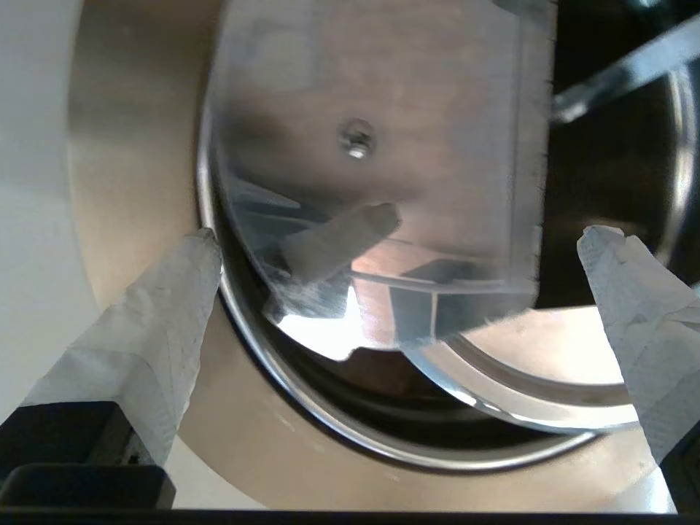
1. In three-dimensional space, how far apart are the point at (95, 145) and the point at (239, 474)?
4.8 inches
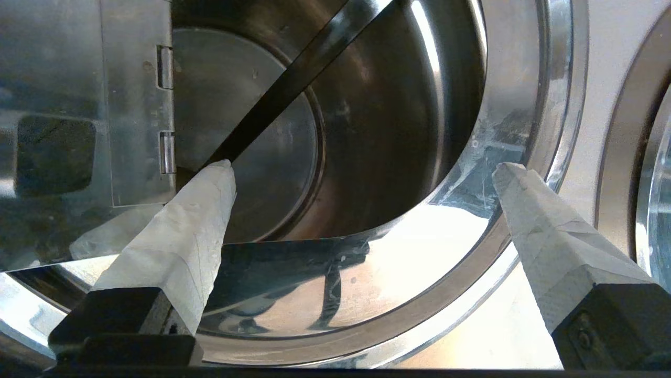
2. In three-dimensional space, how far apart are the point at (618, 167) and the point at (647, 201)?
1.3 inches
